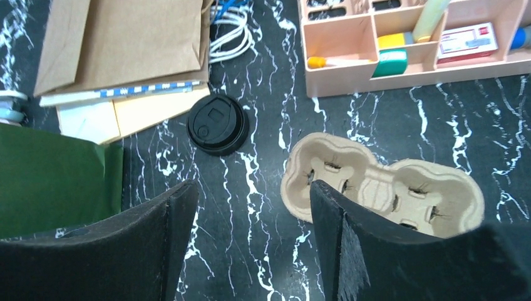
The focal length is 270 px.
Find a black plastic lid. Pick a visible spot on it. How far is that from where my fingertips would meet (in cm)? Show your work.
Where the fingertips would meet: pixel (251, 185), depth ≈ 14.9 cm
Black plastic lid: pixel (218, 119), depth ≈ 38.4 cm
Forward = object depth − fingertip depth = 38.4 − 14.9 = 23.5 cm
Right of the fingertips ≈ -6.0 cm
Down from the fingertips ≈ -6.5 cm
Distance = √(forward² + right² + down²) = √(23.5² + (-6.0)² + (-6.5)²) = 25.1 cm
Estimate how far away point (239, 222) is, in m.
0.390
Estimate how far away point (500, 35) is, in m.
0.331
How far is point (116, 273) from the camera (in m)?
0.069
